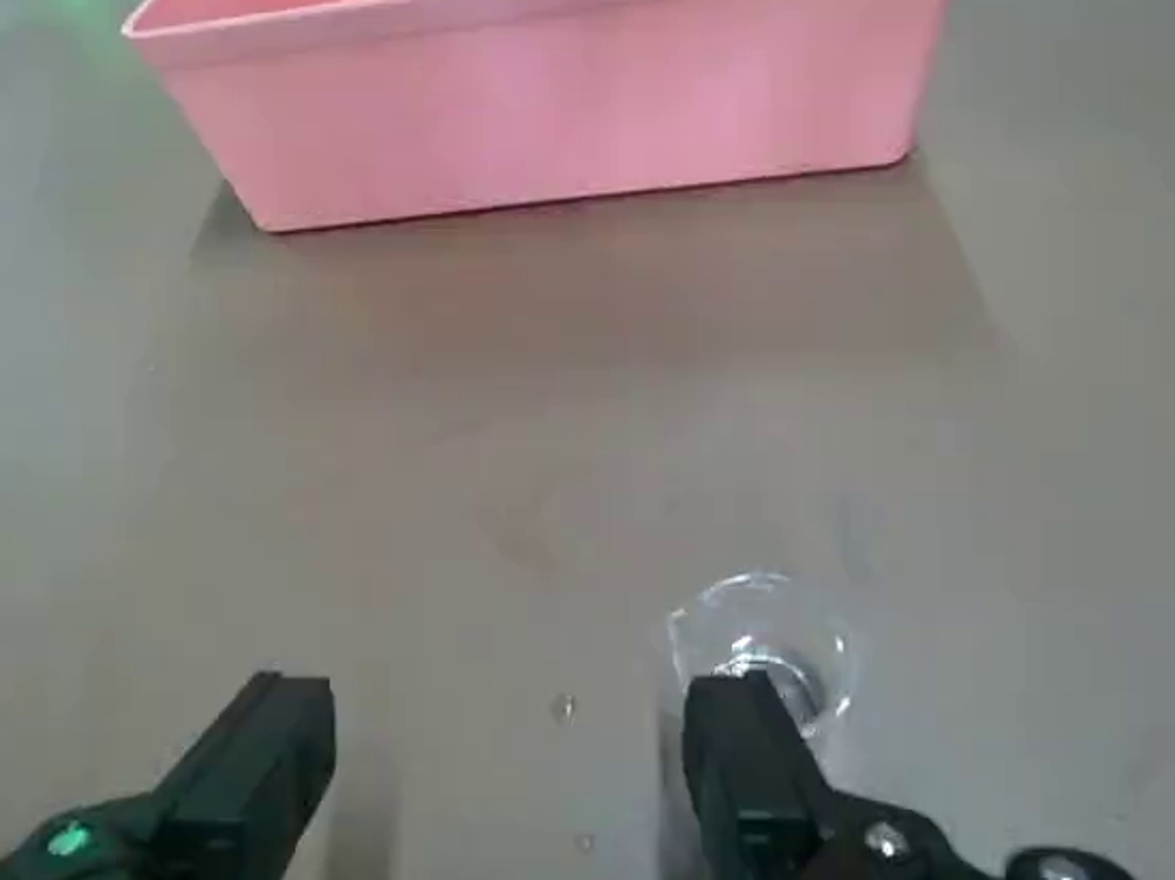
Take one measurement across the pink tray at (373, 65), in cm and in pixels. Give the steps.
Real size: about 30.0 cm
Opposite edges: (157, 70), (927, 70)
Apparent size = 927 - 157 = 770 px
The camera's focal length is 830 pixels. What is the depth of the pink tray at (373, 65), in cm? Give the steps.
Distance = focal length * real size / apparent size = 830 * 30.0 / 770 = 32.3 cm
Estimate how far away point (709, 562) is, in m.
0.247
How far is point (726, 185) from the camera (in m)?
0.364
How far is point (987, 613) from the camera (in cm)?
22.3
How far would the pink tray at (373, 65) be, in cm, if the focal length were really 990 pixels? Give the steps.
Distance = focal length * real size / apparent size = 990 * 30.0 / 770 = 38.6 cm
